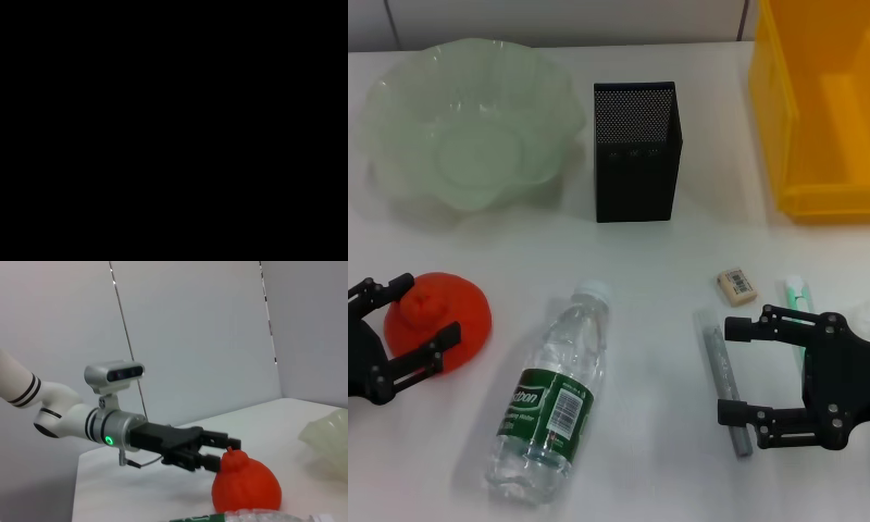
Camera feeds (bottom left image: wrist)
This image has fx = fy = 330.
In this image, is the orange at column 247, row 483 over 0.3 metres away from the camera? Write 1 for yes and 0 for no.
1
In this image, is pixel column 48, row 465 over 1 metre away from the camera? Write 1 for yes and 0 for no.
0
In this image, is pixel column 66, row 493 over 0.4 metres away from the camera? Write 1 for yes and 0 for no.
1
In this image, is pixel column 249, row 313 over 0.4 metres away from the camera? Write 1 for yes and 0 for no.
1
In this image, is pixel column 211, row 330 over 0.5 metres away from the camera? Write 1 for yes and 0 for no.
1
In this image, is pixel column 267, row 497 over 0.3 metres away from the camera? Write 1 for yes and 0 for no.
1
